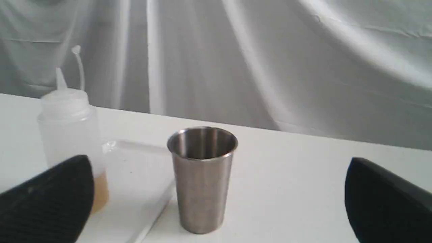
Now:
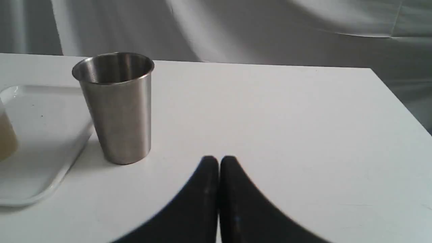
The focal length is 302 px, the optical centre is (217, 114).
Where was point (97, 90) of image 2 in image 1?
[184, 162]
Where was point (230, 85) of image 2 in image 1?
[305, 160]
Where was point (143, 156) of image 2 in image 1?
[216, 228]
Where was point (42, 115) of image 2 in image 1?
[131, 171]
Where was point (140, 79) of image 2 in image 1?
[224, 158]
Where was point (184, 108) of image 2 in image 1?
[257, 180]
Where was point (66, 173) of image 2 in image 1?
[146, 235]
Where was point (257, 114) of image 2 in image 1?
[334, 197]
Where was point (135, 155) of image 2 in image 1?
[209, 226]
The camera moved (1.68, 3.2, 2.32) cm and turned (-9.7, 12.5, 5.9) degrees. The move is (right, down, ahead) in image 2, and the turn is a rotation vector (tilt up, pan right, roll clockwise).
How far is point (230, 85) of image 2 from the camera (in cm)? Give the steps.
Same point in image 1: (305, 160)
Lens distortion: small
With the camera's turn undone = (305, 160) rotated by (9.7, -12.5, -5.9) degrees = (238, 102)
Parallax in y = 102 - 85 = 17 px
Pixels from centre = 102 - 114 = -12 px
Depth = (focal length * move down - pixels from centre * move ahead) / parallax = (302 * 3.2 - (-12) * 2.32) / 17 = (966.4 - (-27.84)) / 17 = 994.24 / 17 = 58.5 cm
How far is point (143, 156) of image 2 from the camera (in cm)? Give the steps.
Same point in image 1: (216, 228)
Lens distortion: small
With the camera's turn undone = (216, 228) rotated by (9.7, -12.5, -5.9) degrees = (160, 177)
Parallax in y = 177 - 156 = 21 px
Pixels from centre = 177 - 114 = 63 px
Depth = (focal length * move down - pixels from centre * move ahead) / parallax = (302 * 3.2 - 63 * 2.32) / 21 = (966.4 - 146.16) / 21 = 820.24 / 21 = 39.1 cm
